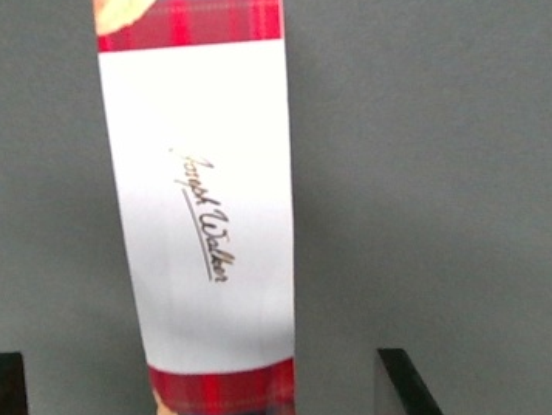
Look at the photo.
[INFO] farther from camera (the point at (104,383) vs the point at (255,387)): The point at (104,383)
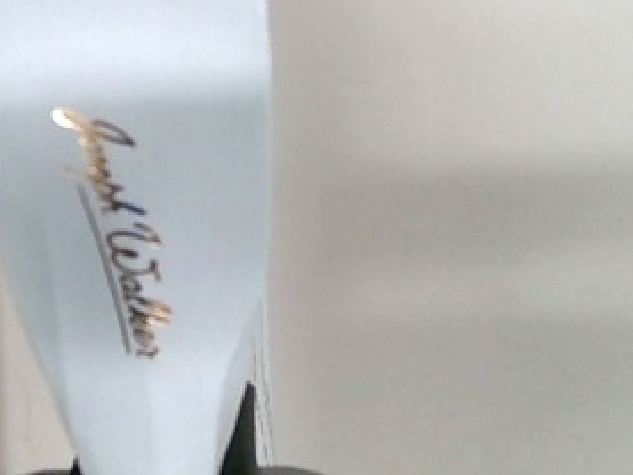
[INFO] farther from camera (the point at (577,142) vs the point at (110,339)): The point at (577,142)
